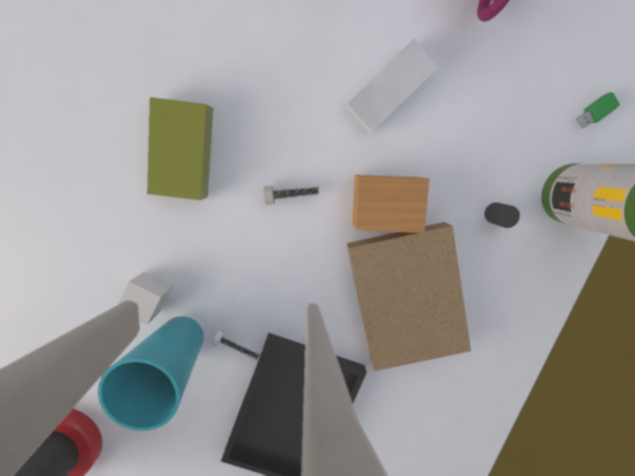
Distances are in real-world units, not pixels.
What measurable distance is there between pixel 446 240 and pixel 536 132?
0.473 ft

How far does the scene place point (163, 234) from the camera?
399 mm

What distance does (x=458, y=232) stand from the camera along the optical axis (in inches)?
15.89

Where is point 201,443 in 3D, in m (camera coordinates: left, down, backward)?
(0.139, 0.248, -0.452)

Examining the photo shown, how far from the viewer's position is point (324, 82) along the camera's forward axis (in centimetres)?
37.1

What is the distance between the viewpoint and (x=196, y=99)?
372mm

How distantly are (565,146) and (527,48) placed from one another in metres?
0.106

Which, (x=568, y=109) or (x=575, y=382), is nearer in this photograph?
(x=568, y=109)

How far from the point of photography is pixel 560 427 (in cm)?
124.1

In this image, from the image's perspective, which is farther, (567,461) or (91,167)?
(567,461)

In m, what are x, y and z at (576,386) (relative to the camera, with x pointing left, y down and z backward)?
(-0.837, 0.479, -1.211)

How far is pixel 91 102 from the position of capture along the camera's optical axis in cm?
37.2

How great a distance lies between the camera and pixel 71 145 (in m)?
0.380

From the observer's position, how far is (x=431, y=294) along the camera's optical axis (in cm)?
39.1

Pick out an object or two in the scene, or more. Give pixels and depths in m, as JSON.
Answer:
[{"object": "cup", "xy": [147, 386], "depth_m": 0.366}, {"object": "box", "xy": [410, 296], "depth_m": 0.391}, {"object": "cap", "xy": [502, 214], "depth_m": 0.371}, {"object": "bolt", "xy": [286, 193], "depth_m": 0.380}, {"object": "block", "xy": [390, 203], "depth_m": 0.358}]

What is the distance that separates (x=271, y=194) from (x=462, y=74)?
0.734 ft

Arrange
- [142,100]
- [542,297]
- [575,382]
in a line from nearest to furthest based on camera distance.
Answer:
[142,100] < [542,297] < [575,382]

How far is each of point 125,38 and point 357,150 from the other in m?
0.249
